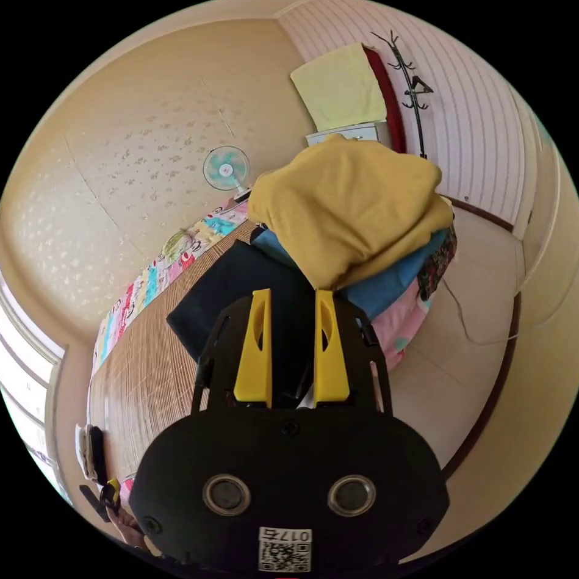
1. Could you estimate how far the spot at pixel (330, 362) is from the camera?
0.07 metres.
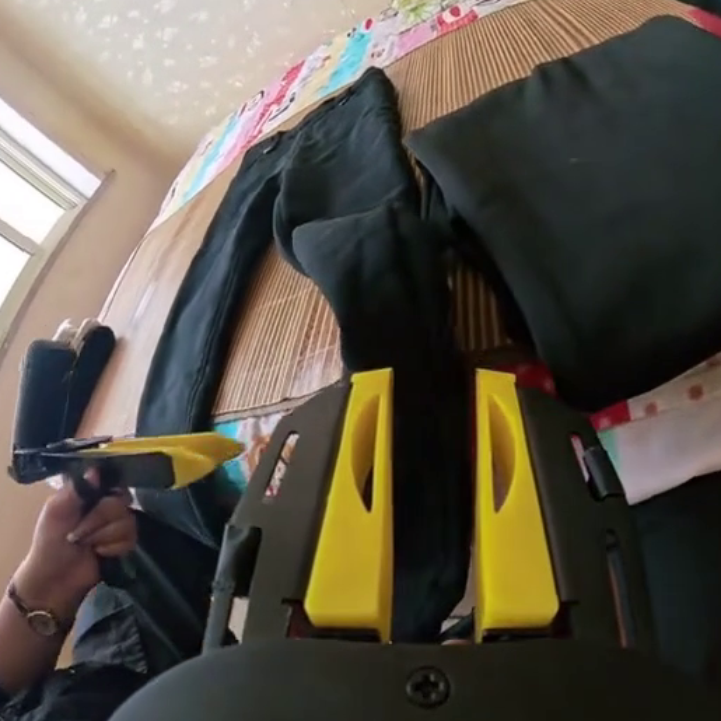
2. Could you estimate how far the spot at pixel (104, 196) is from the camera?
2.02 metres.
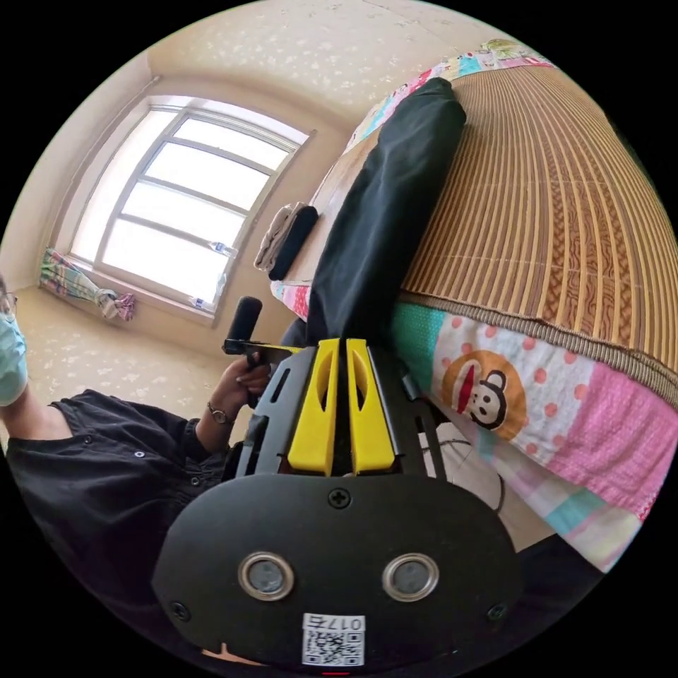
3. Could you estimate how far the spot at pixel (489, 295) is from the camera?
0.14 metres.
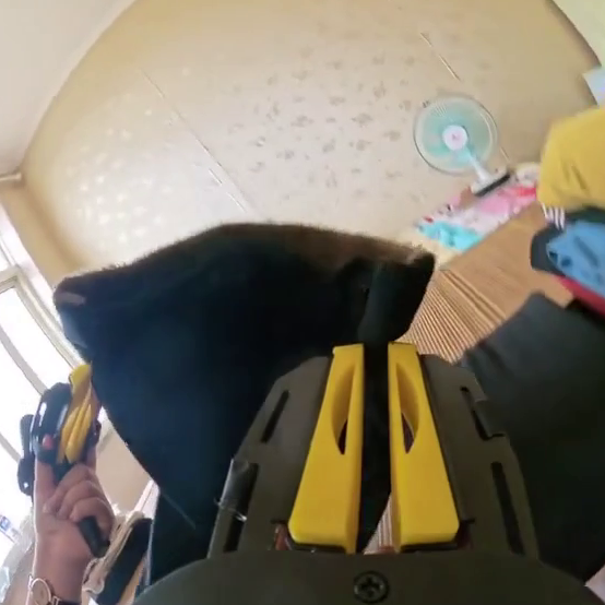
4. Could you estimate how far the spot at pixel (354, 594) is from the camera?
0.04 metres.
